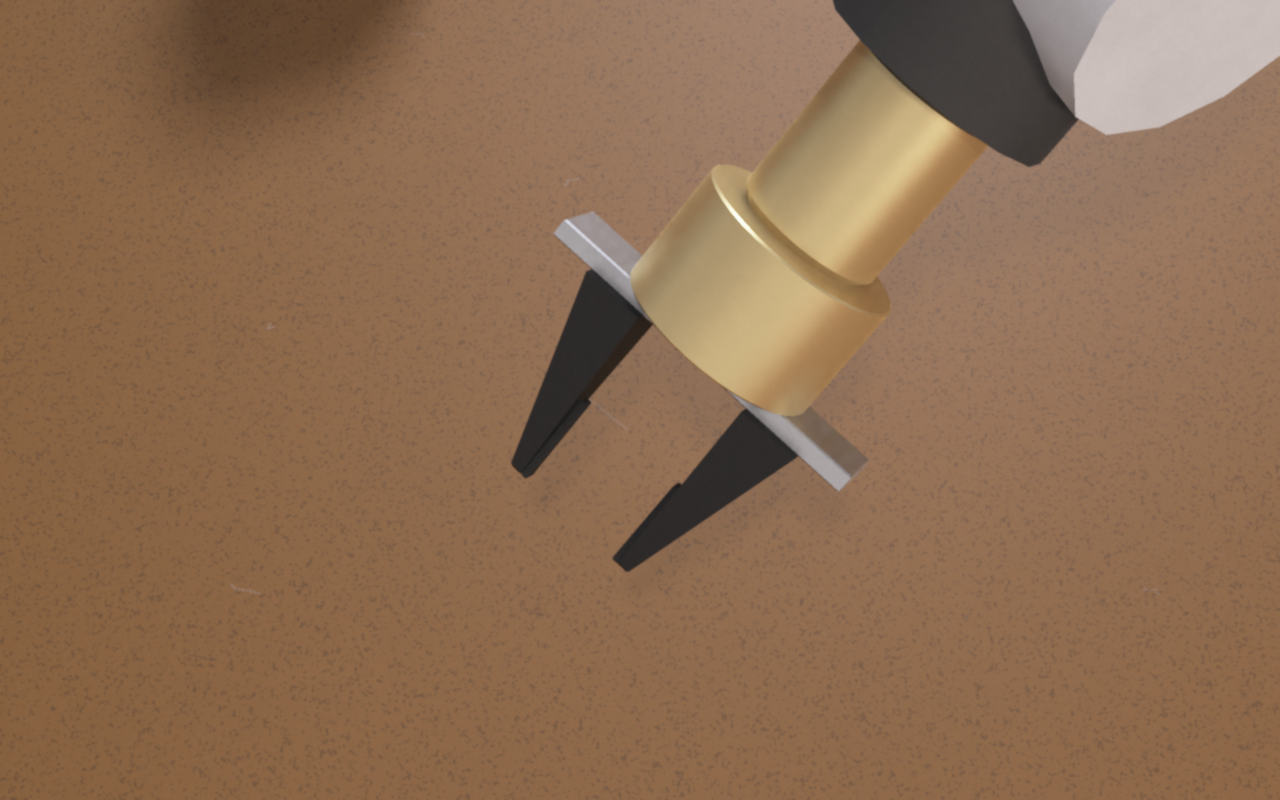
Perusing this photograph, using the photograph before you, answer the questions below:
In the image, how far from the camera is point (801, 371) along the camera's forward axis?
0.57m

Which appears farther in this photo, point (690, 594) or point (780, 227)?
point (690, 594)

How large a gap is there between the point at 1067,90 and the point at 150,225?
46.2cm

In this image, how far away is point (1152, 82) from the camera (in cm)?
53.7

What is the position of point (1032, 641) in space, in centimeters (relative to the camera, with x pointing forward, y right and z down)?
(78.3, 14.2, 8.7)

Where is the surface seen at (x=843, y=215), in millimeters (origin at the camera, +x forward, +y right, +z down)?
(562, 53, -48)

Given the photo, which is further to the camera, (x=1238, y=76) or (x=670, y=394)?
(x=670, y=394)

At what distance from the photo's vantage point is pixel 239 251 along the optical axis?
868mm

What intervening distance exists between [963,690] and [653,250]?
0.858 feet

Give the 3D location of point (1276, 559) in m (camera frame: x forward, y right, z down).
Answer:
(0.797, 0.235, 0.059)

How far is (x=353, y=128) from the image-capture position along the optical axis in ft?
2.94

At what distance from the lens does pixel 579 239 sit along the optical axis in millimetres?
597

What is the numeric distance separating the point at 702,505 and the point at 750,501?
0.694 feet

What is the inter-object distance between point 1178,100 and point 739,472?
152mm

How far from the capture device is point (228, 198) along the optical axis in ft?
2.89

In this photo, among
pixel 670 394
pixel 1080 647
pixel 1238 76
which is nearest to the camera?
pixel 1238 76

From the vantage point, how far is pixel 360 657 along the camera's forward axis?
78.3 centimetres

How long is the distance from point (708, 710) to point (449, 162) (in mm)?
259

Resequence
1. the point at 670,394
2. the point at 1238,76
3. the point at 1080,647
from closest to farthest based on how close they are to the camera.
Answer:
the point at 1238,76
the point at 1080,647
the point at 670,394

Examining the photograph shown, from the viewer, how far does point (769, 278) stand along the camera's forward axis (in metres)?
0.56

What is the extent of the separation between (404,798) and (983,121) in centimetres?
34.7

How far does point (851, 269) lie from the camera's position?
1.872ft
